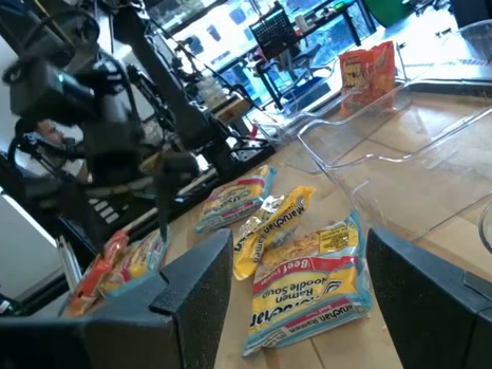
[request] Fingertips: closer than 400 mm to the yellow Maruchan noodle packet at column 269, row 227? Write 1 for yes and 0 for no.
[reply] 1
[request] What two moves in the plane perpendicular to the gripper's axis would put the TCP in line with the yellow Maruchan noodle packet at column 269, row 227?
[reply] left 18 mm / down 123 mm
